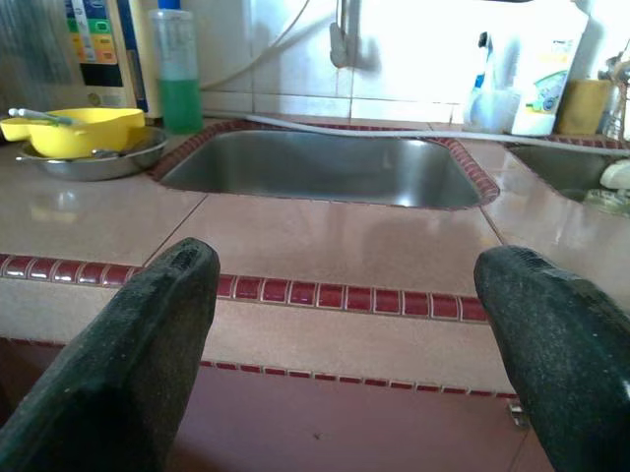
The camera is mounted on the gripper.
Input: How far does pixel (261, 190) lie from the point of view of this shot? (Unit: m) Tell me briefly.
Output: About 0.724 m from the camera.
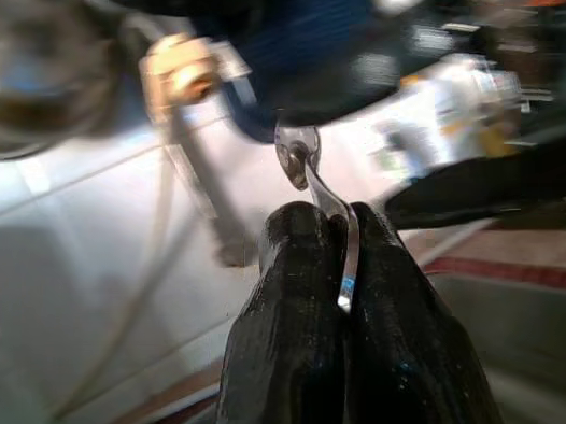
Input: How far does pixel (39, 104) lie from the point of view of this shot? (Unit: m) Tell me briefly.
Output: About 0.413 m from the camera.
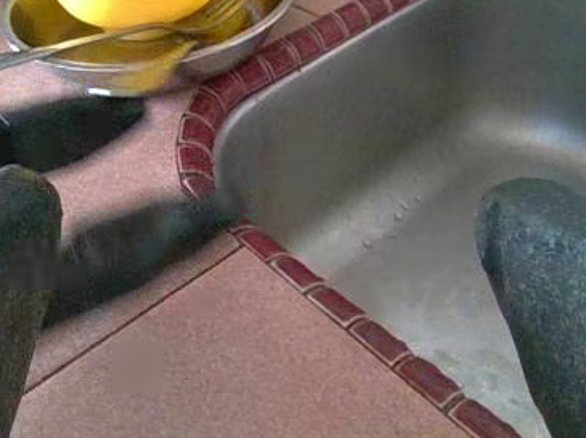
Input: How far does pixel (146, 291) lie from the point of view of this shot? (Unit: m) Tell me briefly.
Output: About 0.227 m from the camera.
